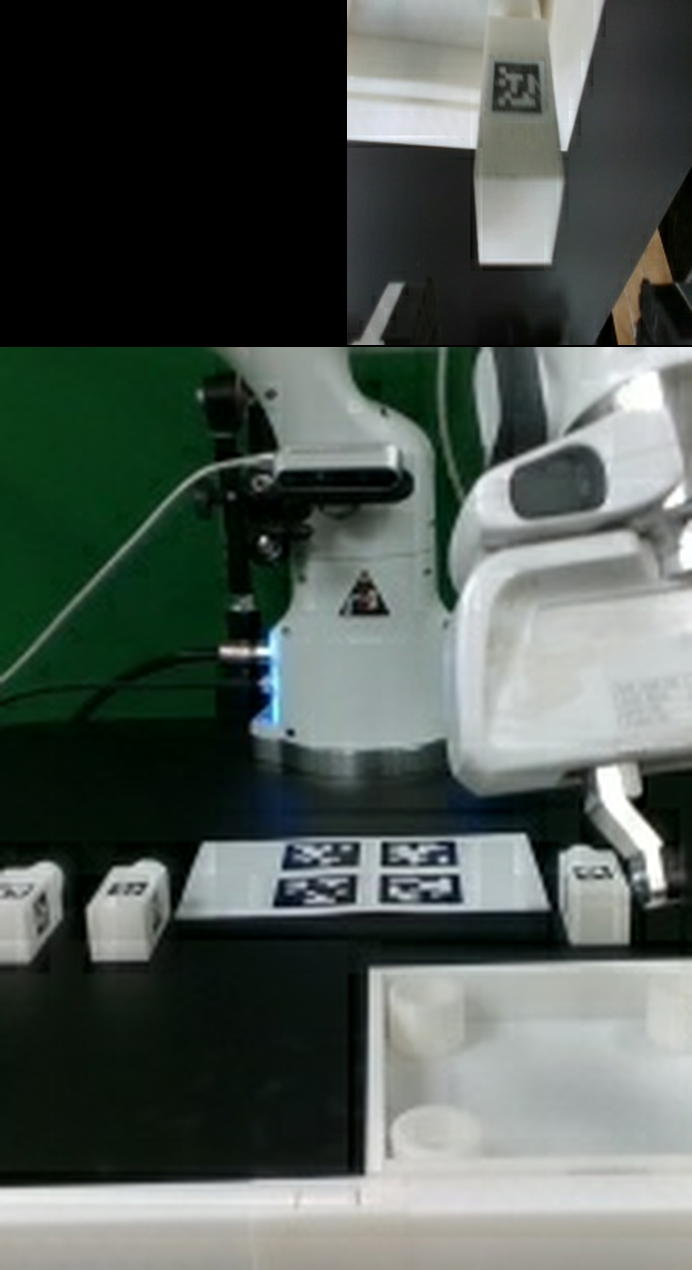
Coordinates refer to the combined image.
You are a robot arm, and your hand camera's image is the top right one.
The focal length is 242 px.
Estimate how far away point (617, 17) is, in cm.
17.0
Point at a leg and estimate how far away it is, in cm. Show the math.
Pixel: (517, 170)
Endpoints: (478, 141), (559, 141)
Size in the image = 559 - 478 = 81 px
Actual size: about 3.0 cm
Depth = focal length * actual size / size in the image = 242 * 3.0 / 81 = 9.0 cm
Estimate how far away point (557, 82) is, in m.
0.15
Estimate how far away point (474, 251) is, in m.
0.29
